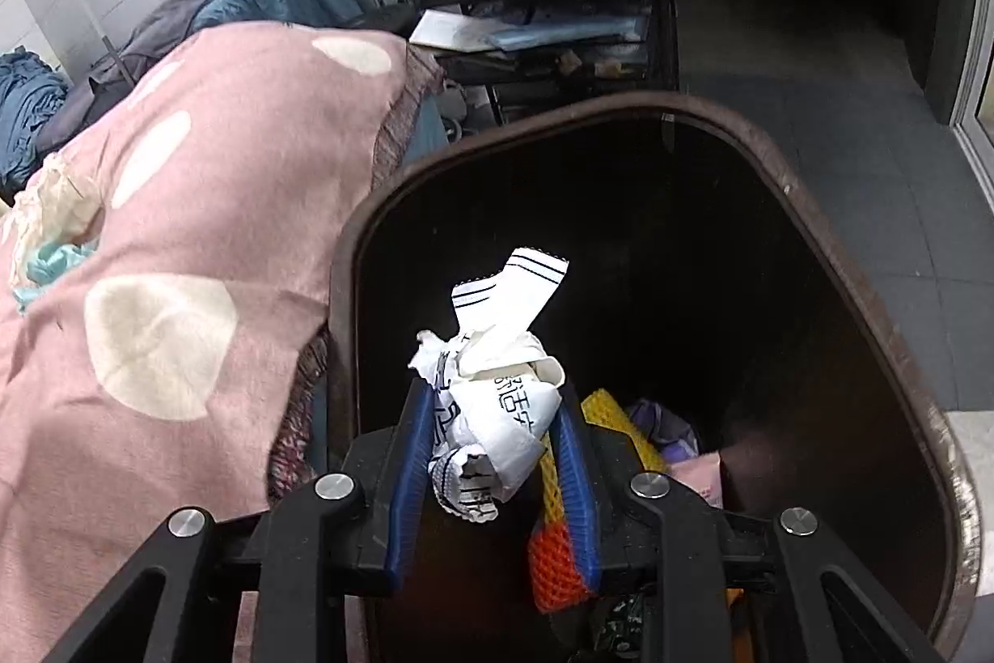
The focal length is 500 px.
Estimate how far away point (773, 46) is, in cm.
142.3
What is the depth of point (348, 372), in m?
0.187
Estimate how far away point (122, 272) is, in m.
0.167
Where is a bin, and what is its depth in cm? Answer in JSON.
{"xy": [710, 293], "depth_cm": 29.3}
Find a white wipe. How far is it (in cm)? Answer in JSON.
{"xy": [494, 381], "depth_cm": 10.5}
